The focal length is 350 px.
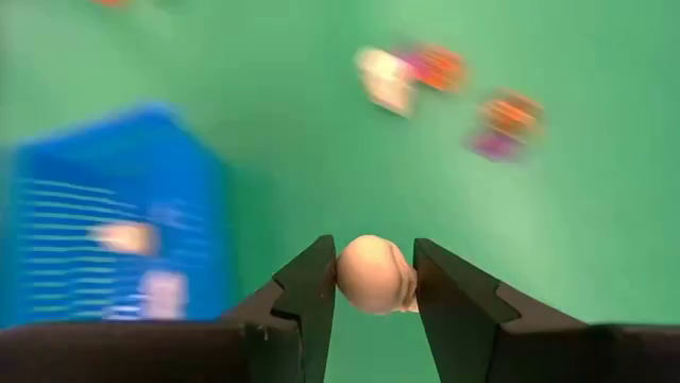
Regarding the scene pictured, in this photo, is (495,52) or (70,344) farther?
(495,52)

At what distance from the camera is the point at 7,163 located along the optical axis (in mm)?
283

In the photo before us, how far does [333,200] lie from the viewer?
0.697 ft

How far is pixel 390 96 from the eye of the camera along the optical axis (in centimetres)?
20.0

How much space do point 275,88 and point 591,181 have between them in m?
0.197

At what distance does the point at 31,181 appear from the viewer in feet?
0.668

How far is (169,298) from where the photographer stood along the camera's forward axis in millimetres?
222

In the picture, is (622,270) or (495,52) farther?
(495,52)

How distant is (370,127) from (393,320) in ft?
0.501

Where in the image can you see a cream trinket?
(374,273)

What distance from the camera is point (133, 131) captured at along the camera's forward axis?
0.639 ft

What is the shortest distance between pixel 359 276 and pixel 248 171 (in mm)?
171

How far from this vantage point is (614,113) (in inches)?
7.22

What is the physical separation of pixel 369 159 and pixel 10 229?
0.679 ft

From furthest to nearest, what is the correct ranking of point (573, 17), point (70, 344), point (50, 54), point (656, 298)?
point (50, 54), point (573, 17), point (656, 298), point (70, 344)

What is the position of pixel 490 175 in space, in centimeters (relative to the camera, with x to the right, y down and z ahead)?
(8.3, -1.1, 19.4)

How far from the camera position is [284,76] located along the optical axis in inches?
9.24

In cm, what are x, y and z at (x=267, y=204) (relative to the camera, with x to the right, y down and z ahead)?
(-5.0, 0.7, 22.3)
